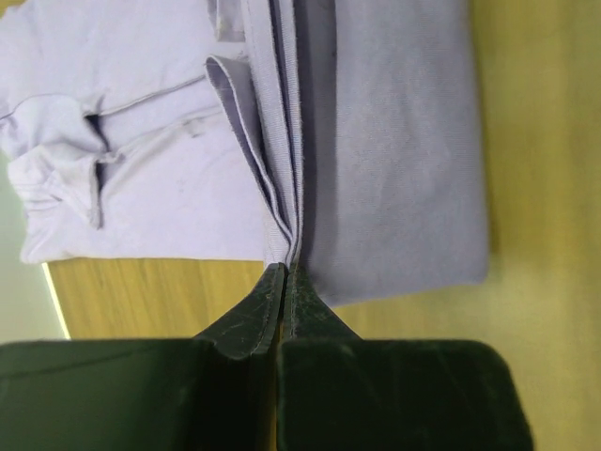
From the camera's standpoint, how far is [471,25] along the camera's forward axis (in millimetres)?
150

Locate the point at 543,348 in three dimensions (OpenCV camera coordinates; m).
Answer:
(0.109, 0.053, 0.165)

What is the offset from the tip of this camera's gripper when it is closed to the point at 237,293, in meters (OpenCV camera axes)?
(-0.044, 0.031, 0.128)

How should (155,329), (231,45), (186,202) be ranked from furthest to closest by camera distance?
(155,329), (186,202), (231,45)

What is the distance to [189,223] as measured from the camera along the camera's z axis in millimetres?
285

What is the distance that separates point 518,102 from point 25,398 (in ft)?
0.570

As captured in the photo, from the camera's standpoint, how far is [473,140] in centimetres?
15.1

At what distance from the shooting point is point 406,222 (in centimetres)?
15.9

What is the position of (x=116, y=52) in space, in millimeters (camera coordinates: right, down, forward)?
(-145, -139, 283)

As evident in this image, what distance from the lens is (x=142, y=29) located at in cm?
26.1

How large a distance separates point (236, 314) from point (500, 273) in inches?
5.18

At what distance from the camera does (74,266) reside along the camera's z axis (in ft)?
1.431

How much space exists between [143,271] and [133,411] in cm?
34.7

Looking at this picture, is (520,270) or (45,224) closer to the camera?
(520,270)

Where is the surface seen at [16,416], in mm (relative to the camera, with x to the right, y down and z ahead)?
(-23, 15, 30)

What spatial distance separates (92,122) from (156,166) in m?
0.090

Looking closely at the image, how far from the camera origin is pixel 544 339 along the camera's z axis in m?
0.164

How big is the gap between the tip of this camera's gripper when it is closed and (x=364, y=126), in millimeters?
69

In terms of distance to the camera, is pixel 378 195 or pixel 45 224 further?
pixel 45 224

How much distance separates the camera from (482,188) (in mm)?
155

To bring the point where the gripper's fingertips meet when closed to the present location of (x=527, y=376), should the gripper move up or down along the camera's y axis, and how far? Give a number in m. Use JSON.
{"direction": "down", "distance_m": 0.053}

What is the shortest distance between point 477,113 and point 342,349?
14.8 centimetres

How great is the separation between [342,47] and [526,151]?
8.8 cm

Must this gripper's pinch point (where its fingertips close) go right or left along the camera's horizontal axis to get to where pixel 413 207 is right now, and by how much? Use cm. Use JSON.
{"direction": "right", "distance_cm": 5.3}

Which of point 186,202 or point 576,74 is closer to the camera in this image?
point 576,74

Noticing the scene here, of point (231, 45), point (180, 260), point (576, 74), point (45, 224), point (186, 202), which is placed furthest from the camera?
point (45, 224)

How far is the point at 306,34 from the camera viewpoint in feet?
0.491
